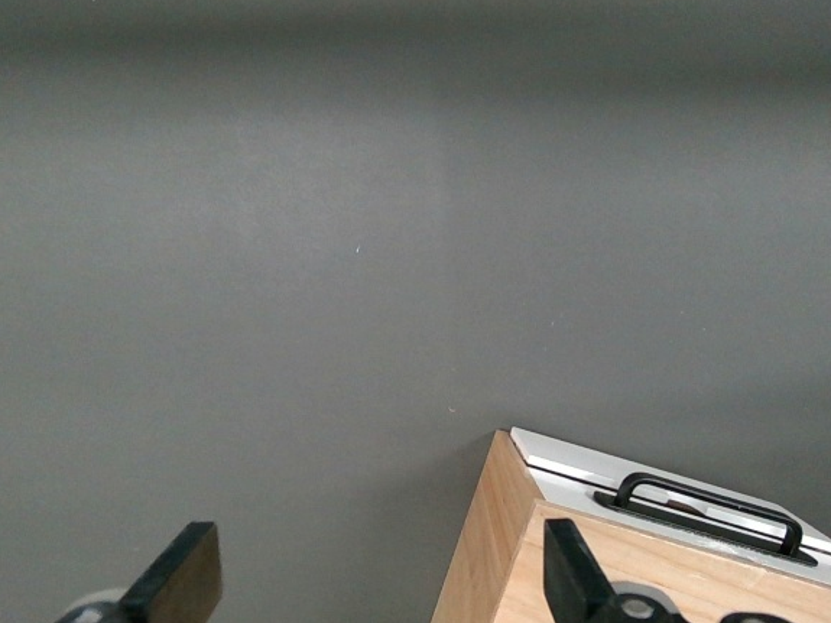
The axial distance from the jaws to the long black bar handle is 30.8 centimetres.
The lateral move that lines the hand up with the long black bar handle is 19.5 centimetres right.
